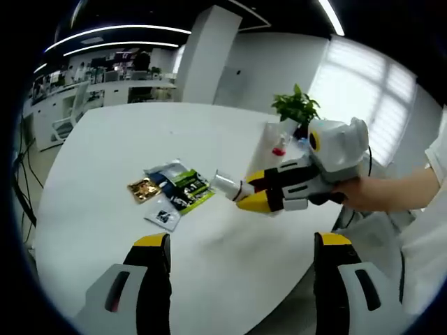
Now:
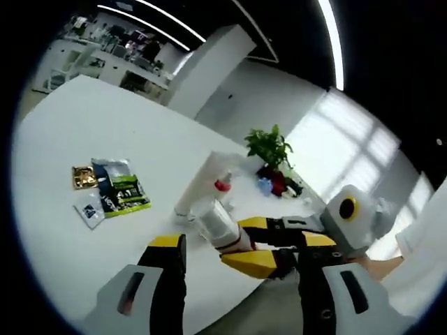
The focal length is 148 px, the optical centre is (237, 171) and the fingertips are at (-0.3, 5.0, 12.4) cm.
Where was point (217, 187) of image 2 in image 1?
[275, 153]
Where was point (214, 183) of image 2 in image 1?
[272, 151]
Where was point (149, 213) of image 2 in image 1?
[218, 197]
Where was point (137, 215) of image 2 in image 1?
[208, 203]
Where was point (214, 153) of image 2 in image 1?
[268, 124]
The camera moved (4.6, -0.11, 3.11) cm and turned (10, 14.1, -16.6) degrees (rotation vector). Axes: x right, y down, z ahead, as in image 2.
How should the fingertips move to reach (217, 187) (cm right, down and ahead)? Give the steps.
Match in image 1: (275, 153)
Lens distortion: too large to triangulate
Depth ≈ 29.7 cm
Right of the camera = (x − centre x) × depth ÷ focal length = (217 − 237) × 29.7 ÷ 148 = -4.0 cm
Down from the camera = (y − centre y) × depth ÷ focal length = (187 − 171) × 29.7 ÷ 148 = 3.2 cm
From the fingertips = (right, down, depth) − fingertips = (-4.0, 3.2, 29.7) − (-0.3, 5.0, 12.4) = (-3.7, -1.8, 17.3) cm
Is that point where the fingertips would close? no
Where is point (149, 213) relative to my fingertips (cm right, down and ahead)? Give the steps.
Match in image 1: (218, 197)
Lens distortion: too large to triangulate
Depth ≈ 26.2 cm
Right of the camera ≈ -18.7 cm
Down from the camera ≈ 8.7 cm
From the fingertips = (right, down, depth) − fingertips = (-18.7, 8.7, 26.2) − (-0.3, 5.0, 12.4) = (-18.4, 3.7, 13.8) cm
Is that point where the fingertips would close? no
